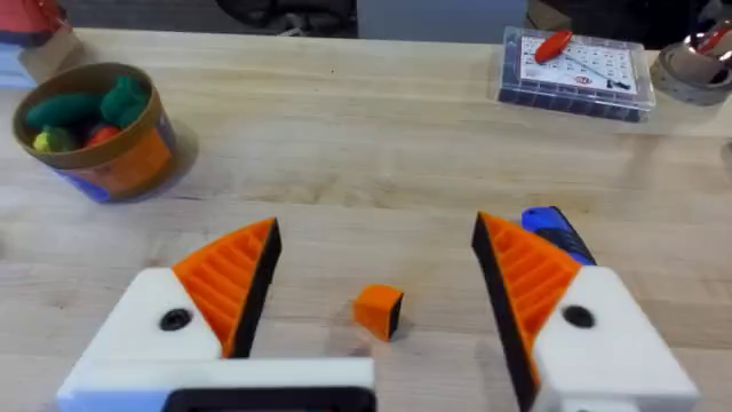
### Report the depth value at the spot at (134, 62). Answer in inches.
24.6 inches.

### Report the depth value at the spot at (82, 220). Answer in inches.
18.4 inches.

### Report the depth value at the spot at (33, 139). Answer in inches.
16.8 inches.

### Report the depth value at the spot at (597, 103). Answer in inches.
21.6 inches.

